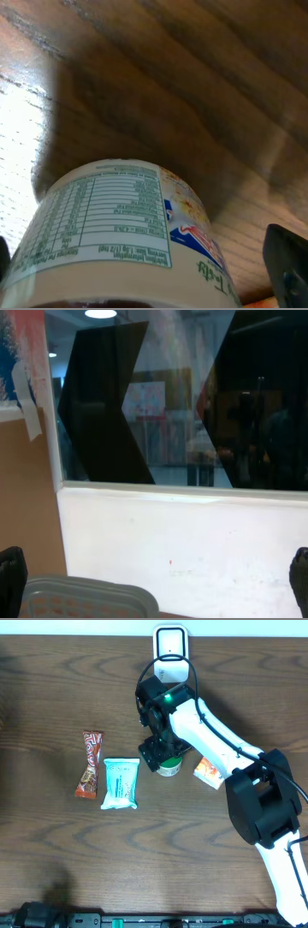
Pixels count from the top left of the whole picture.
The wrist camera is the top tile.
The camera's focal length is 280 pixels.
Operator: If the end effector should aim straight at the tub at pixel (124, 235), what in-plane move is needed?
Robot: left by 0.1 cm, up by 2.6 cm
